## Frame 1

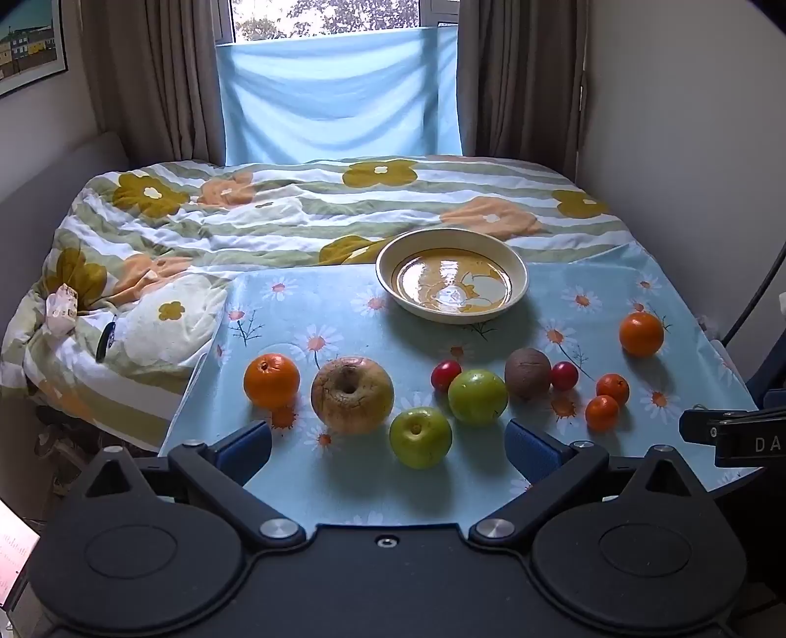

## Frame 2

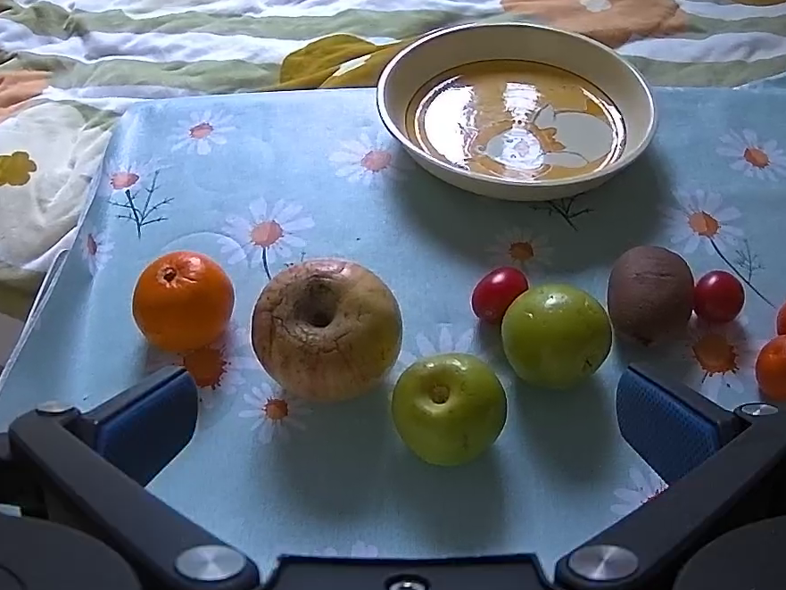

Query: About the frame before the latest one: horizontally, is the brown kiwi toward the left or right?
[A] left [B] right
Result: B
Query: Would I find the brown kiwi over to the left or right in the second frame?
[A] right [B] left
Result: A
